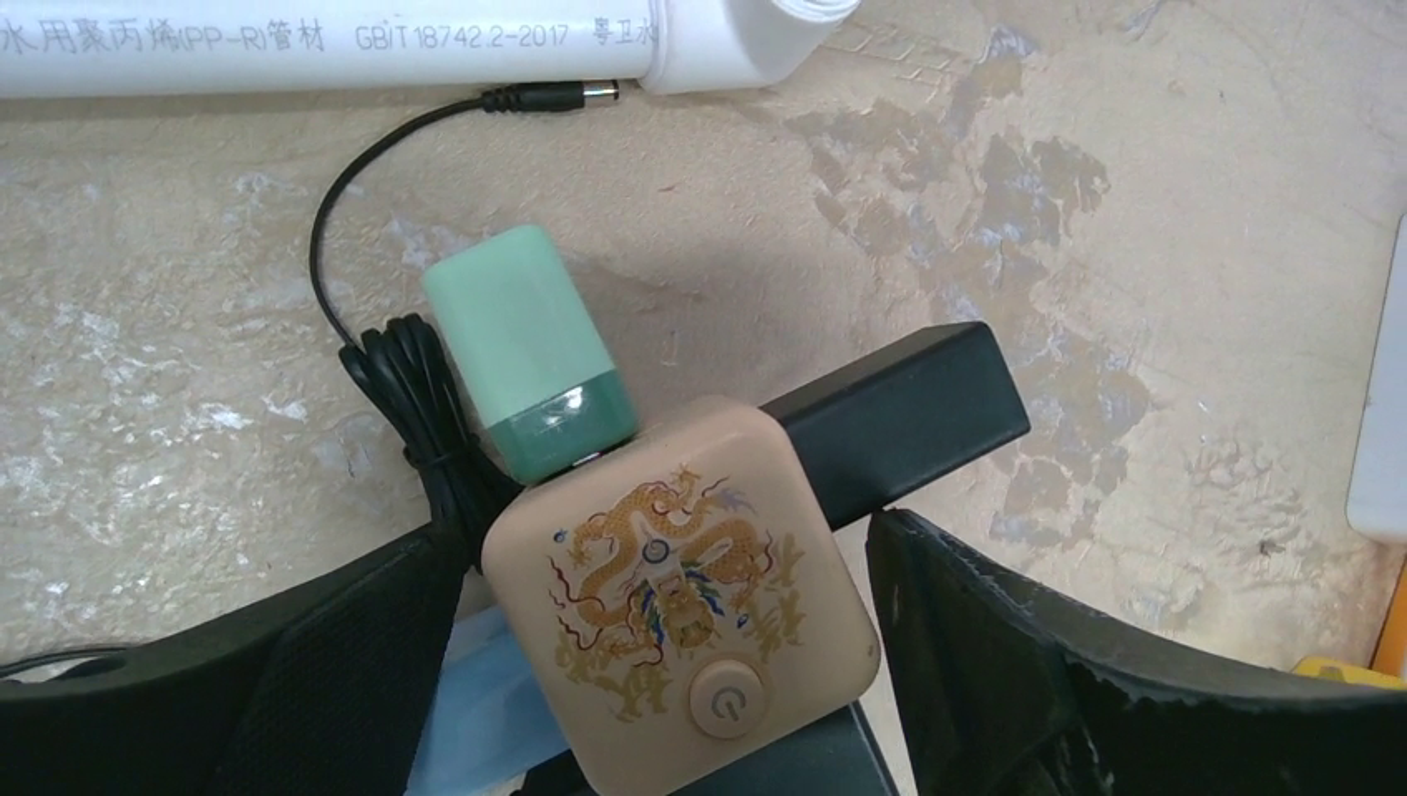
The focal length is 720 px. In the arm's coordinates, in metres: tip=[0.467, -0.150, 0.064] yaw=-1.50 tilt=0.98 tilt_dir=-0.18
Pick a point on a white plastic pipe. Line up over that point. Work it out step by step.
White plastic pipe: at (85, 48)
Going straight down, the gripper lands at: (676, 521)
Error right in the image ≈ -0.111 m
Error up in the image ≈ 0.087 m
Image right, in the arm's axes = (cos(yaw), sin(yaw)) = (cos(-1.50), sin(-1.50)) = (0.071, -0.997)
Image up, in the arm's axes = (-sin(yaw), cos(yaw)) = (0.997, 0.071)
Move = error right · image right + error up · image up = -0.111 · (0.071, -0.997) + 0.087 · (0.997, 0.071) = (0.079, 0.117) m
Target = tip + move = (0.467, -0.150) + (0.079, 0.117) = (0.546, -0.033) m
Length of the move = √(0.079² + 0.117²) = 0.141 m
Lined up already (within 0.02 m)? 0.141 ≥ 0.02, so no
